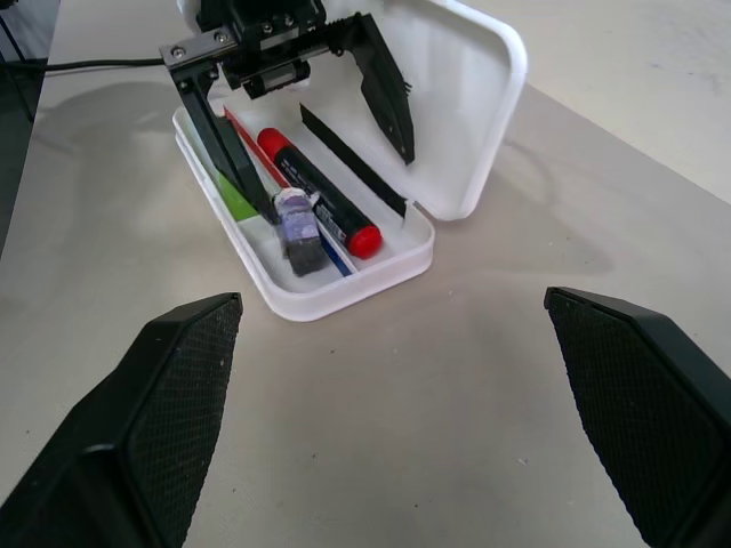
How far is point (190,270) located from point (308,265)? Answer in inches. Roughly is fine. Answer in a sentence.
distance from point (190,270) to point (308,265) is roughly 2 inches

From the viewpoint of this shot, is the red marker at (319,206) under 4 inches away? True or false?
false

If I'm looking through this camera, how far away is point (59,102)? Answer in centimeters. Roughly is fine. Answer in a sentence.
Relative to the camera, point (59,102) sits at a depth of 31 centimeters.

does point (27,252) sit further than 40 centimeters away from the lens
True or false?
false

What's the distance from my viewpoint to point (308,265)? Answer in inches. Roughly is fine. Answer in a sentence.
Relative to the camera, point (308,265) sits at a depth of 8 inches.

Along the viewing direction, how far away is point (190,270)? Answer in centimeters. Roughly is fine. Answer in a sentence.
The distance from the camera to point (190,270) is 20 centimeters.

